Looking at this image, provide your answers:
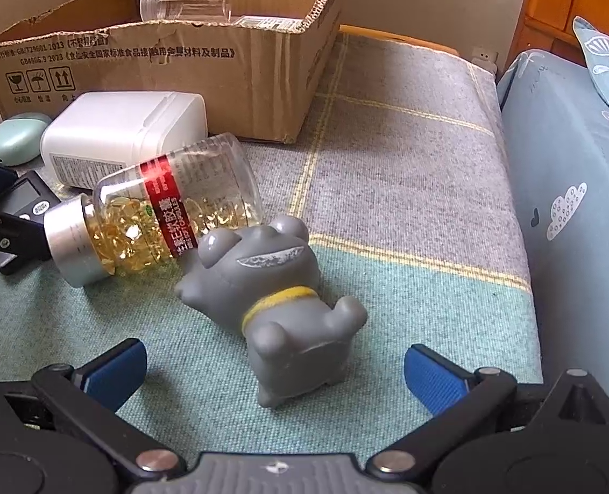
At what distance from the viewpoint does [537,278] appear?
667 millimetres

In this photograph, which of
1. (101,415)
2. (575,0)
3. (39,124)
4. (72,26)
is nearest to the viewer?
(101,415)

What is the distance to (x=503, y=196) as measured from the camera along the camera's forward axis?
23.6 cm

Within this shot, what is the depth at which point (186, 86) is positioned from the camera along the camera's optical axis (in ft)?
0.710

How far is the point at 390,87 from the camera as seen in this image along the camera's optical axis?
0.323 metres

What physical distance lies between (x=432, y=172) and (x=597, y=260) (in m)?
0.444

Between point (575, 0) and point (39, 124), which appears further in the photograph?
point (575, 0)

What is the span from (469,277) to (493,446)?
146 mm

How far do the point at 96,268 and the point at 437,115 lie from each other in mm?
271

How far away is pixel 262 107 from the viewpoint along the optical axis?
221 millimetres

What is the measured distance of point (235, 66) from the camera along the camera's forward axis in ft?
0.668

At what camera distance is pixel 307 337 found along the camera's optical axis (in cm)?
12.1

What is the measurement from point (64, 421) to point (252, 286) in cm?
8.0

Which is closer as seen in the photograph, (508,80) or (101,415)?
(101,415)

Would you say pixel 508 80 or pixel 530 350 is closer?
pixel 530 350

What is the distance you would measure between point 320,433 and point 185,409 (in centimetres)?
5.2

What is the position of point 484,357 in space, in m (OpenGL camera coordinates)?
(0.081, -0.049, -0.162)

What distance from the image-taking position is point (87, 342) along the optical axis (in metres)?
0.151

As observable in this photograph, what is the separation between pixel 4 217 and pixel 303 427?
15.8cm

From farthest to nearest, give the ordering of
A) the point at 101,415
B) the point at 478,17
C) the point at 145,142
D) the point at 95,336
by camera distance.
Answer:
the point at 478,17 > the point at 145,142 > the point at 95,336 > the point at 101,415

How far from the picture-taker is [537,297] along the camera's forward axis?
2.116 ft

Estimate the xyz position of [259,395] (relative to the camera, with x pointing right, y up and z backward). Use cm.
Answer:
(-1.6, -5.3, -13.7)

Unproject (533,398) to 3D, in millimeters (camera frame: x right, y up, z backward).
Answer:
(55, -36, -79)
